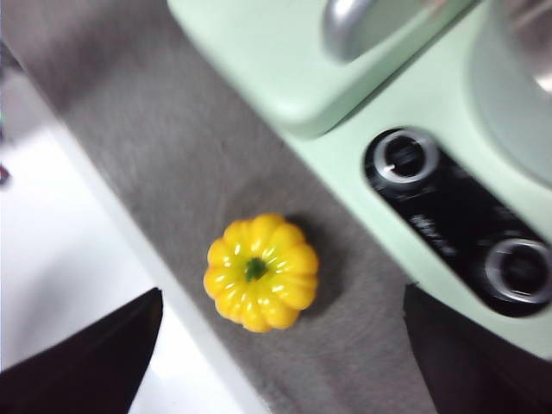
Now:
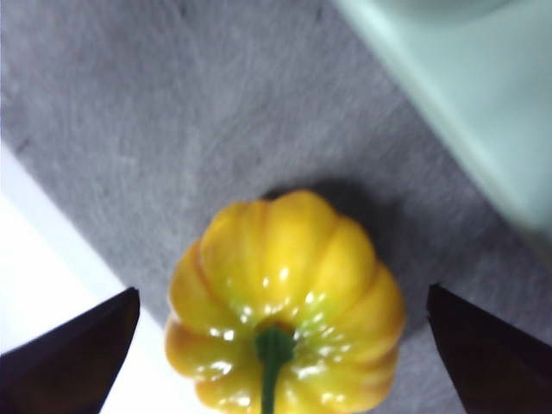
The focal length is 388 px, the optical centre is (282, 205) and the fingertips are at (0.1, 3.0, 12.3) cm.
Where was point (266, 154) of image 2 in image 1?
[258, 205]
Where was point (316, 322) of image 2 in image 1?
[271, 256]
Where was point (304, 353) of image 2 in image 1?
[266, 271]
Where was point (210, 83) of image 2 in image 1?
[232, 175]
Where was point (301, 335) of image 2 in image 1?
[264, 263]
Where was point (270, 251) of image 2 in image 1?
[252, 231]
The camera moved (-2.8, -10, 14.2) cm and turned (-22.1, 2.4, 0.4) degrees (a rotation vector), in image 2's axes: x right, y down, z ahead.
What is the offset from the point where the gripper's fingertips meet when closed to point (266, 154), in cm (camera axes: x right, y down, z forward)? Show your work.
In image 1: (258, 205)
Lens distortion: small
Without the rotation = (258, 205) rotated by (22.1, -2.4, -0.4) degrees = (238, 47)
Parallax in y = 47 - 154 = -107 px
Pixels from centre = 47 - 205 = -158 px
Depth = (focal length * move down - pixels from centre * move ahead) / parallax = (388 * (-10) - (-158) * 14.2) / (-107) = (-3880 - (-2243.6)) / (-107) = -1636.4 / (-107) = 15.3 cm
Right of the camera = (x - centre x) * depth / focal length = (266 - 282) * 15.3 / 388 = -0.6 cm
Down from the camera = (y - centre y) * depth / focal length = (154 - 205) * 15.3 / 388 = -2.0 cm
Offset = (right, down, depth) - fingertips = (-0.6, -2.0, 15.3) - (0.1, 3.0, 12.3) = (-0.7, -5.0, 3.0) cm
Would closing now pinch that exact spot? no
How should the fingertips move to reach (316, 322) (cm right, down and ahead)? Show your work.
In image 1: (271, 256)
Lens distortion: small
Without the rotation = (271, 256) rotated by (22.1, -2.4, -0.4) degrees = (254, 104)
Parallax in y = 104 - 322 = -218 px
Pixels from centre = 104 - 205 = -101 px
Depth = (focal length * move down - pixels from centre * move ahead) / parallax = (388 * (-10) - (-101) * 14.2) / (-218) = (-3880 - (-1434.2)) / (-218) = -2445.8 / (-218) = 11.2 cm
Right of the camera = (x - centre x) * depth / focal length = (316 - 282) * 11.2 / 388 = 1.0 cm
Down from the camera = (y - centre y) * depth / focal length = (322 - 205) * 11.2 / 388 = 3.4 cm
Offset = (right, down, depth) - fingertips = (1.0, 3.4, 11.2) - (0.1, 3.0, 12.3) = (0.9, 0.4, -1.1) cm
Would closing now pinch that exact spot? yes
